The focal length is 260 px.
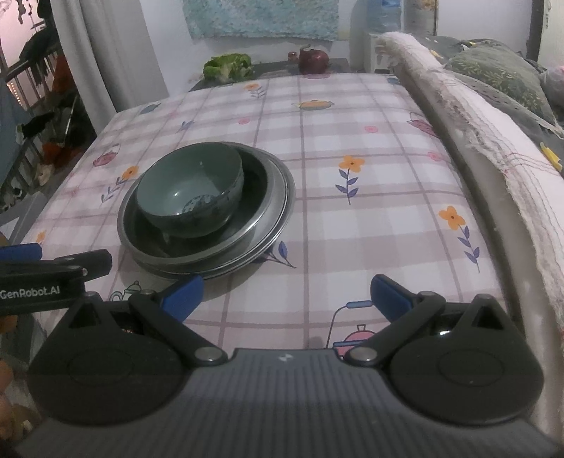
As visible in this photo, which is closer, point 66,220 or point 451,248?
point 451,248

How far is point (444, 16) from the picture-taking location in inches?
51.77

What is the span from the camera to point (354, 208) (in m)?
0.288

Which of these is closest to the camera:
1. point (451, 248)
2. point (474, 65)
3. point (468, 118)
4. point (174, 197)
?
point (451, 248)

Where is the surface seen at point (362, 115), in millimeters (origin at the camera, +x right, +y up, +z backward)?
(135, 174, -426)

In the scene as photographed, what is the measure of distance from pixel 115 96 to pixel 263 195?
1.800 metres

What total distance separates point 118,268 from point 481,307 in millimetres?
337

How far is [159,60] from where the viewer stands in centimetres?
148.4

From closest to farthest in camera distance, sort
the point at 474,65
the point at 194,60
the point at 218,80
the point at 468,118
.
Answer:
1. the point at 468,118
2. the point at 474,65
3. the point at 218,80
4. the point at 194,60

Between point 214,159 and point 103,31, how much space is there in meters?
1.749

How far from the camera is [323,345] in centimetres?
19.4

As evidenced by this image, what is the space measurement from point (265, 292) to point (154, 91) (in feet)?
6.325

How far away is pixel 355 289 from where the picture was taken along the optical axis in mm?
224

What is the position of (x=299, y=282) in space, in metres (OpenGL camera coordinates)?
(0.013, -0.062, -0.237)

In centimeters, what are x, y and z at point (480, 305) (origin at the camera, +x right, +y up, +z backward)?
(6.7, -3.1, -6.8)

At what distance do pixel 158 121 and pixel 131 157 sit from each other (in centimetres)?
13.8

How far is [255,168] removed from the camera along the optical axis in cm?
27.3

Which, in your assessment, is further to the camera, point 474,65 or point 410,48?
point 410,48

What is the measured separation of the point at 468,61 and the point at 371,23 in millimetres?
1564

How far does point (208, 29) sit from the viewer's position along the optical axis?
1738 millimetres

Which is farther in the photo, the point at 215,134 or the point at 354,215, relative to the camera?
the point at 215,134

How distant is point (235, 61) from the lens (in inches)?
28.23

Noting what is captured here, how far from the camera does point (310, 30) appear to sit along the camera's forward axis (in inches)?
67.94
